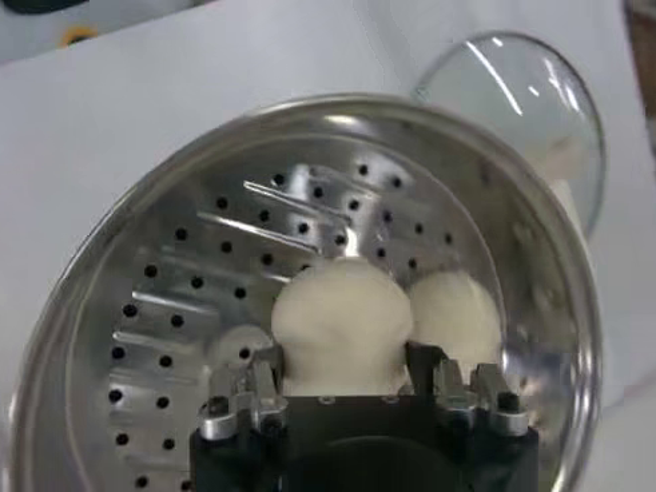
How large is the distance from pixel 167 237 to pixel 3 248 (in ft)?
0.628

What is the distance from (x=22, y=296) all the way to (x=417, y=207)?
12.15 inches

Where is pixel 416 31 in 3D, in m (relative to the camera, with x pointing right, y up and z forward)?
(0.090, 0.219, 0.451)

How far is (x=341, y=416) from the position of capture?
0.498 ft

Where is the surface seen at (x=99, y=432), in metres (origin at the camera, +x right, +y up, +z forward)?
(-0.121, -0.098, 0.228)

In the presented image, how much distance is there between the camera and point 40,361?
0.157 metres

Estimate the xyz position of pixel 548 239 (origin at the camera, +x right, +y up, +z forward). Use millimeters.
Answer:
(127, 3, 253)

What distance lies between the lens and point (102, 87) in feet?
1.158

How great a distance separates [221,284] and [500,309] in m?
0.196

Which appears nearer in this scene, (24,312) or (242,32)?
(24,312)

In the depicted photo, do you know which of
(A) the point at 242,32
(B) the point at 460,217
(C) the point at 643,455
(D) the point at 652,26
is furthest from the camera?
(D) the point at 652,26

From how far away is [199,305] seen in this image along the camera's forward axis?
0.244 m

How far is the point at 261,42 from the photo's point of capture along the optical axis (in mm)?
396

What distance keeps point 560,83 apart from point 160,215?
49.4 centimetres

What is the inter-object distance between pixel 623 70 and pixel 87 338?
0.643 meters

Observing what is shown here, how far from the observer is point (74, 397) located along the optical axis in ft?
0.718

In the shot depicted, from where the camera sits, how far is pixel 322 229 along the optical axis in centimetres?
26.8

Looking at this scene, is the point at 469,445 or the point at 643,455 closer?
the point at 469,445

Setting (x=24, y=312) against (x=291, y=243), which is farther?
(x=24, y=312)

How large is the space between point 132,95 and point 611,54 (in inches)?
21.56

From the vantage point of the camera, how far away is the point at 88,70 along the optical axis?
0.349 metres

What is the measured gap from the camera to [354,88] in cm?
43.2

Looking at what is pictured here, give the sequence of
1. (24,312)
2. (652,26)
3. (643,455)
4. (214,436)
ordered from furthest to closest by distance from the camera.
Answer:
(652,26)
(643,455)
(24,312)
(214,436)
